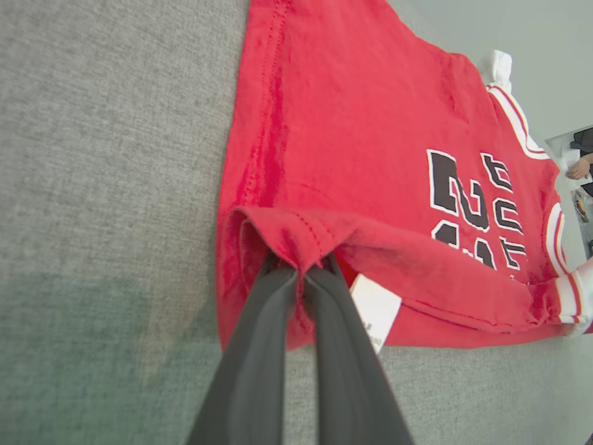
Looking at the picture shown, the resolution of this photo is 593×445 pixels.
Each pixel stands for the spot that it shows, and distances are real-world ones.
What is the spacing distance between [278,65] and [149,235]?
0.315ft

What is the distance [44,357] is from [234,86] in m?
0.114

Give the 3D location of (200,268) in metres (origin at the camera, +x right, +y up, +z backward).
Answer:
(-0.034, -0.016, -0.106)

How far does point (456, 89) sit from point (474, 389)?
0.755ft

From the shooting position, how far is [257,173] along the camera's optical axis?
0.403ft

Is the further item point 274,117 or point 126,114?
point 274,117

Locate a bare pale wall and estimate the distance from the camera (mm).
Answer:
(545, 50), 659 mm

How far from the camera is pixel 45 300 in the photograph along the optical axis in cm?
8.0

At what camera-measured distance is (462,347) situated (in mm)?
194

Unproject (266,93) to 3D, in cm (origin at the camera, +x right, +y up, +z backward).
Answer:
(-1.3, 5.7, -13.2)

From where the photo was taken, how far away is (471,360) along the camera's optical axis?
0.199m

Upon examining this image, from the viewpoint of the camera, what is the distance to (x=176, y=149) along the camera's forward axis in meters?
0.107

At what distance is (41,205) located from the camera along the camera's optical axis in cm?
8.2

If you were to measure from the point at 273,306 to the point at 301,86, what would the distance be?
0.378ft

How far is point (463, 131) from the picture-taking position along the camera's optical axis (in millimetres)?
255

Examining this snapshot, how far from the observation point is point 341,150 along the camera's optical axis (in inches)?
6.30

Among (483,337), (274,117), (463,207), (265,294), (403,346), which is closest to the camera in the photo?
(265,294)

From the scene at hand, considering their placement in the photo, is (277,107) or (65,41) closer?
(65,41)
